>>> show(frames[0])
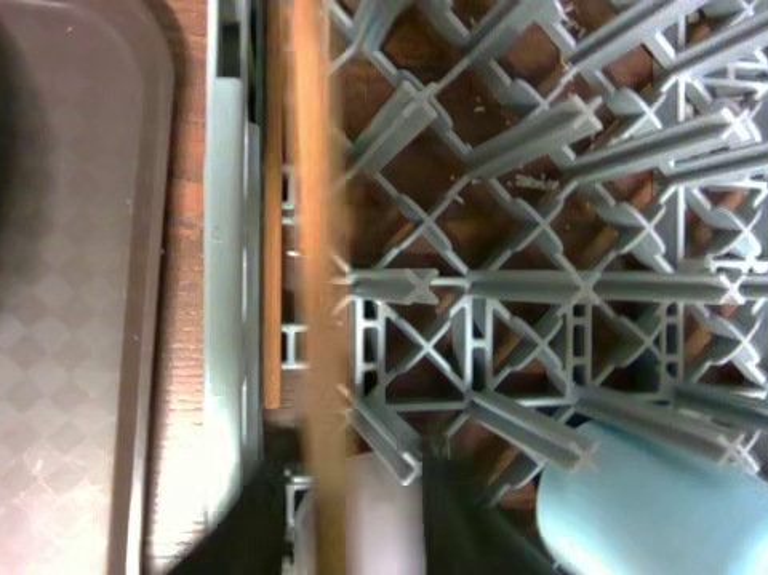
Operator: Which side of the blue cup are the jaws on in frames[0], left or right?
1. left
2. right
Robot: 1
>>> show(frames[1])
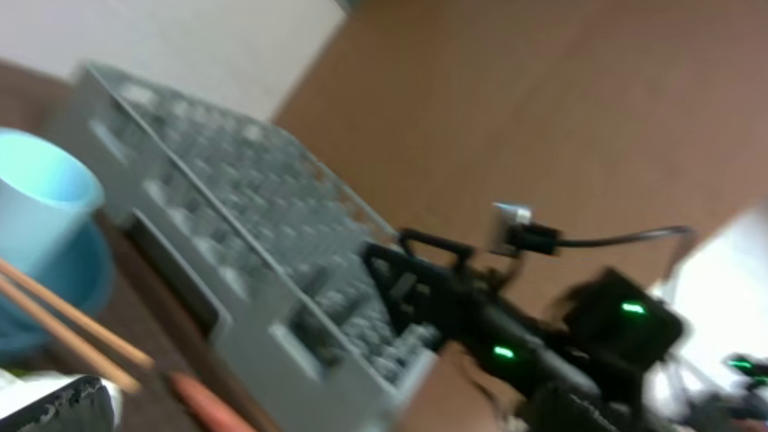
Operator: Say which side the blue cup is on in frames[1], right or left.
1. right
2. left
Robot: 2
